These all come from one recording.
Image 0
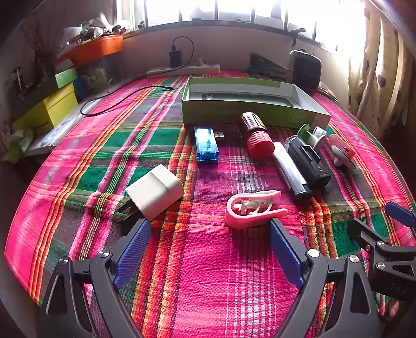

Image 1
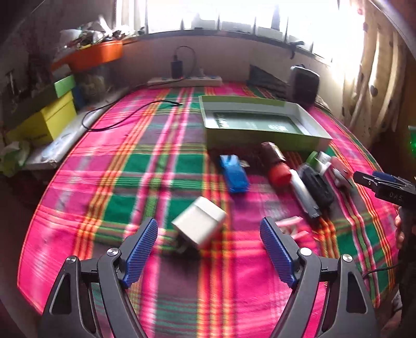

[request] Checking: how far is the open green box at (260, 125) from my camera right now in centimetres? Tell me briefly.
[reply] About 29.8 cm from the camera.
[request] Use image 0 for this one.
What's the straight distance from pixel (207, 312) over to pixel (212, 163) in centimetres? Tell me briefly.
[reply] Looks like 13.4 cm.
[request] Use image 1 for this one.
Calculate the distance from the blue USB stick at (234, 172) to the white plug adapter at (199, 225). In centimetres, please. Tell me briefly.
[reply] Close to 7.8 cm.
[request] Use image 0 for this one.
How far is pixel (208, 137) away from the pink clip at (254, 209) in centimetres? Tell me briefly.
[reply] Around 9.3 cm.
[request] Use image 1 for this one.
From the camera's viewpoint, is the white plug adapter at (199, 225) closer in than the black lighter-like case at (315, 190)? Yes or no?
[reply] yes
